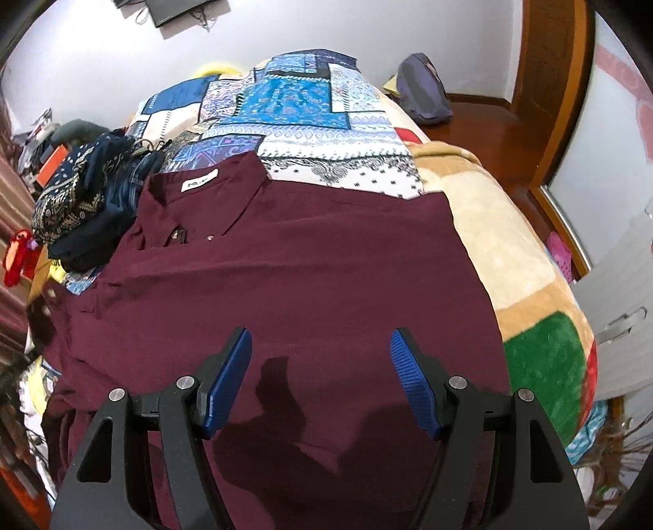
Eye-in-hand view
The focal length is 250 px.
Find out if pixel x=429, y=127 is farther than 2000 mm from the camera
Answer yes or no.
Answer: no
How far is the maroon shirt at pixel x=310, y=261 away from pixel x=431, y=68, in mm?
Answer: 1501 mm
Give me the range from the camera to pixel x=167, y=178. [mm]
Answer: 300 mm
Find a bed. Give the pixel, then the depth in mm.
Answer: x=502, y=245, 216 mm
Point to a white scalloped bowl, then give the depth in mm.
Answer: I don't see any white scalloped bowl in this image.
